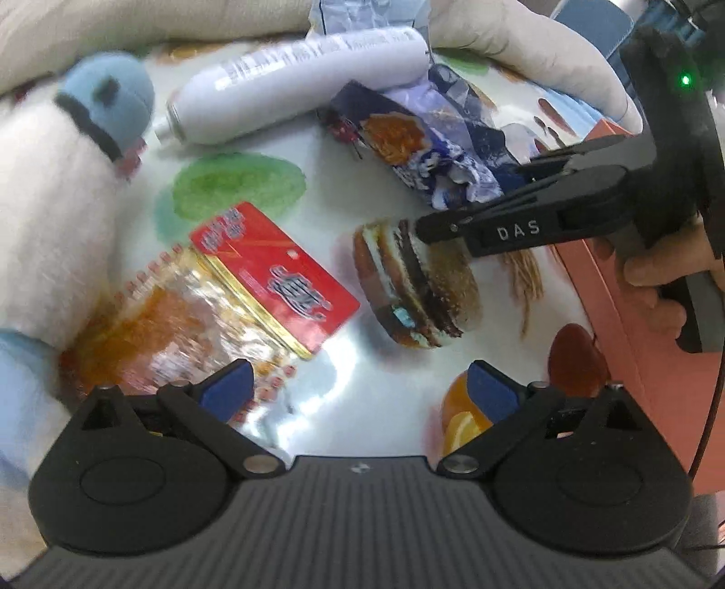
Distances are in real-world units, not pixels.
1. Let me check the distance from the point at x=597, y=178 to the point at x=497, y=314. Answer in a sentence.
The actual distance between the point at x=597, y=178 and the point at x=497, y=314 is close to 128 millimeters.
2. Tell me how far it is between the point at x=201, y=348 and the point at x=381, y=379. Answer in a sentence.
Measured in 3D, the distance from the point at x=201, y=348 to the point at x=381, y=379 is 99 millimeters.
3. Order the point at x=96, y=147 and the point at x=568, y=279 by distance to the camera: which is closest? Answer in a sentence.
Of the point at x=96, y=147 and the point at x=568, y=279, nearest the camera position is the point at x=96, y=147.
